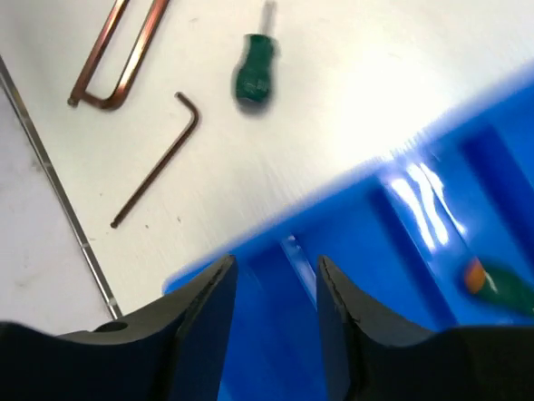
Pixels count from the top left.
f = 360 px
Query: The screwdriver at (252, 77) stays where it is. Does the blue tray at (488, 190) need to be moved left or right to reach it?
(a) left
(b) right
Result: a
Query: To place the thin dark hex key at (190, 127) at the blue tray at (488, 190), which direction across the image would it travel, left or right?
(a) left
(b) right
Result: b
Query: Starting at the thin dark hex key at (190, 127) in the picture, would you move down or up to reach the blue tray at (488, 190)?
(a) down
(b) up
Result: a
